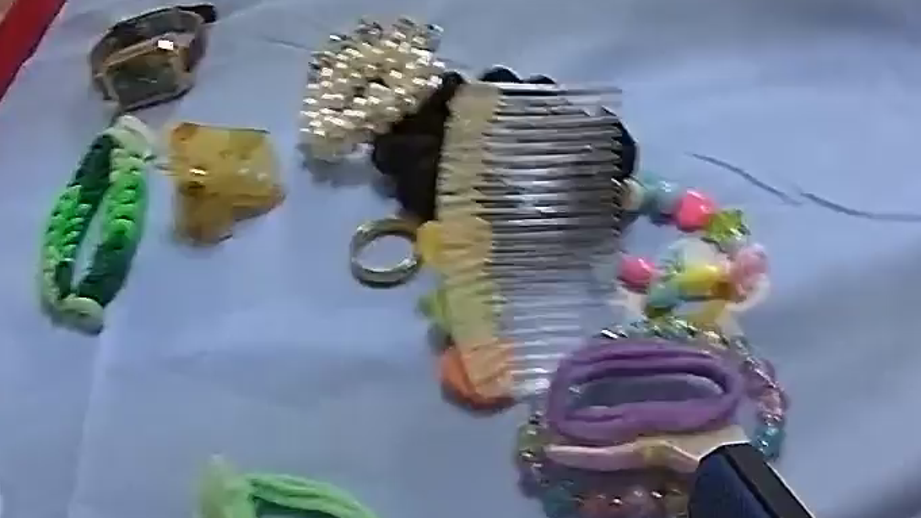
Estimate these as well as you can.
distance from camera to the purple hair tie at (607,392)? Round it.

19cm

